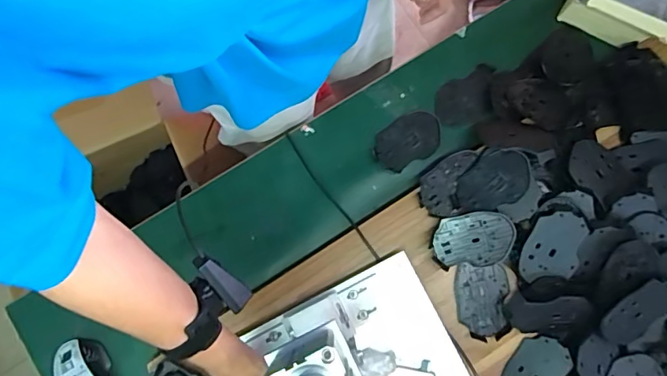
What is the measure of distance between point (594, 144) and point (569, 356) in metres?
0.299

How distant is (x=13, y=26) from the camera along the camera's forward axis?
241 millimetres

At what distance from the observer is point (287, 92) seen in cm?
57.5

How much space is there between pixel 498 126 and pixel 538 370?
1.156ft

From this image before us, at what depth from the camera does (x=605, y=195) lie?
675 millimetres

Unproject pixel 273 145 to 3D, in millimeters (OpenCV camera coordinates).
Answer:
(-93, -66, 749)

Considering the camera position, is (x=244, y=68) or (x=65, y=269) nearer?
(x=65, y=269)

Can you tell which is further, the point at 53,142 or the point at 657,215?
the point at 657,215

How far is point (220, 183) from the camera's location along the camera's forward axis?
744 millimetres

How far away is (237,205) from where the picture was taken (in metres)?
0.739

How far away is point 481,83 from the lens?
765 mm

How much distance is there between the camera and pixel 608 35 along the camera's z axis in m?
0.766

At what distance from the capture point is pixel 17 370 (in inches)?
56.71

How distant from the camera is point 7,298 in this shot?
4.923 ft

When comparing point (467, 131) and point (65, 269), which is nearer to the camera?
point (65, 269)

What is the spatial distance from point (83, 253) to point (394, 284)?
0.412 metres

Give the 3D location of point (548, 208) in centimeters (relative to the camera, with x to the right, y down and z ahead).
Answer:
(29.9, 2.8, 67.2)

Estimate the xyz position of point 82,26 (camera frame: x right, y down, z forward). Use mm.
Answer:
(-143, -92, 272)

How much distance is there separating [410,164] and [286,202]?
0.200 meters

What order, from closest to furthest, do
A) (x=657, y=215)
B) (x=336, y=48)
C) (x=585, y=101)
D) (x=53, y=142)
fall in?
(x=53, y=142), (x=336, y=48), (x=657, y=215), (x=585, y=101)

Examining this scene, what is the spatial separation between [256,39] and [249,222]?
1.106 feet

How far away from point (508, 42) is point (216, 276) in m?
0.588

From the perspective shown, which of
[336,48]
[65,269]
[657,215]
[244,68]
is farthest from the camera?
[657,215]
